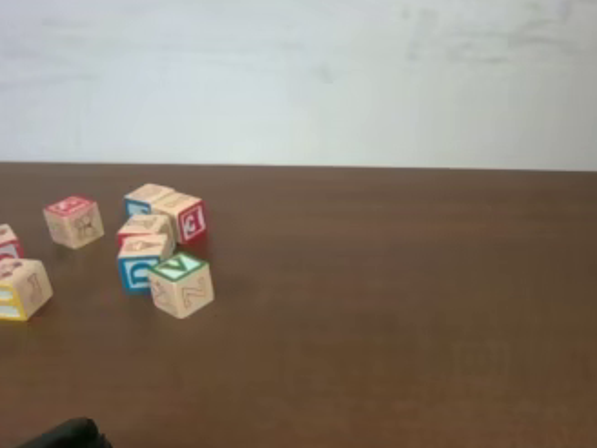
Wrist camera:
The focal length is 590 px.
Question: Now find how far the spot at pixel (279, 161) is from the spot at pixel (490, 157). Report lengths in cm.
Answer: Just about 22.5 centimetres.

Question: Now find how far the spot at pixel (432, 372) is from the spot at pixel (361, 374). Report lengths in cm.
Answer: Just about 4.3 centimetres.

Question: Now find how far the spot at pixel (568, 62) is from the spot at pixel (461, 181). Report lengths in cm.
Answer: Just about 15.4 centimetres.

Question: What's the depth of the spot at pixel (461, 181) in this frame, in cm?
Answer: Roughly 58.6 centimetres.

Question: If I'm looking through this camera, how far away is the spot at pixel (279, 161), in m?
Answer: Looks like 0.646 metres.

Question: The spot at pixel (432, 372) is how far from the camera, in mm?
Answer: I'd say 346 millimetres.

